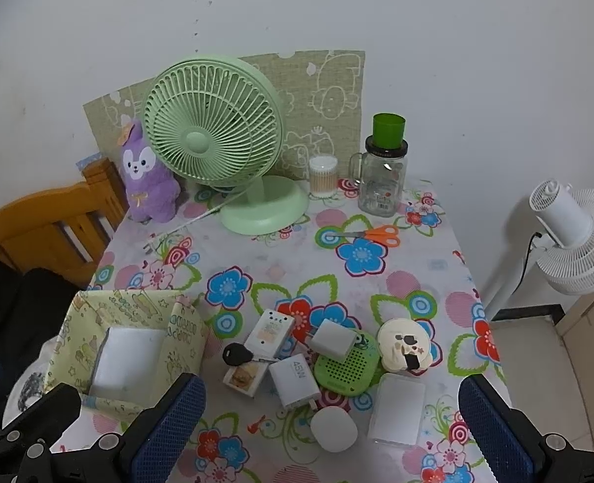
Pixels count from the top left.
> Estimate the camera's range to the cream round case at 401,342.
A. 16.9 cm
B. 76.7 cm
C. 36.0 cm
C.
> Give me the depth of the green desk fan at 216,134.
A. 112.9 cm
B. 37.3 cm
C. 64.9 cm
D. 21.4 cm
B.
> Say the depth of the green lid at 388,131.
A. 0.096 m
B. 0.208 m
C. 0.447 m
C.
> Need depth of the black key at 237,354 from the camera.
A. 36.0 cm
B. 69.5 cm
A.
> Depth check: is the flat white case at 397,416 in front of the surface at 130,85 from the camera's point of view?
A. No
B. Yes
B.
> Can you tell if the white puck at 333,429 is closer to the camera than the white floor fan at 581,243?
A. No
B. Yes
B.
